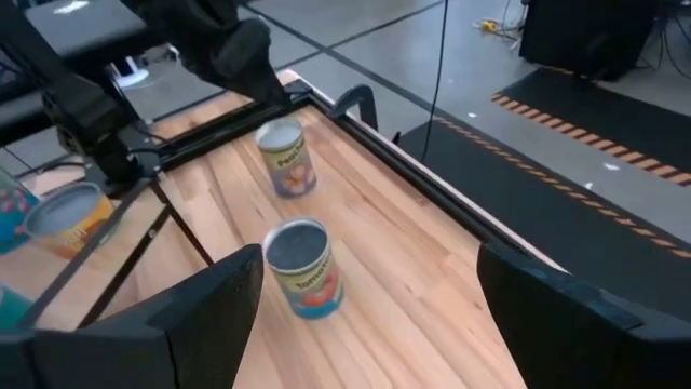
Q1. what's the side-to-side gap from the fingers to the can at (298, 254)
A1. 53 millimeters to the left.

Q2. Along the approach direction, how far is the can at (298, 254) past the fingertips?
A2. 204 millimeters.

